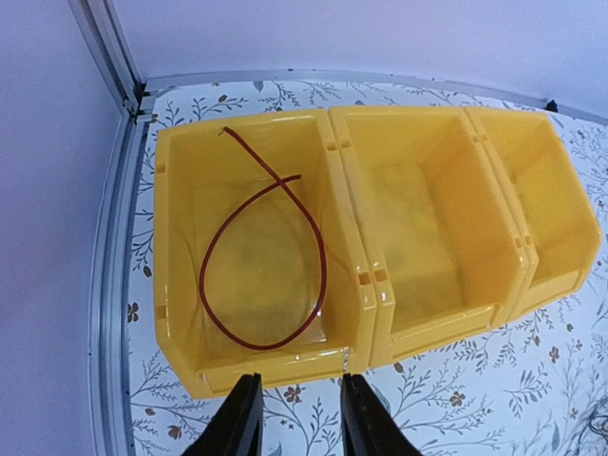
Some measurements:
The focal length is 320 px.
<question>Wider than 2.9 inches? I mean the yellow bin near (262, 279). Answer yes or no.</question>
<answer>Yes.</answer>
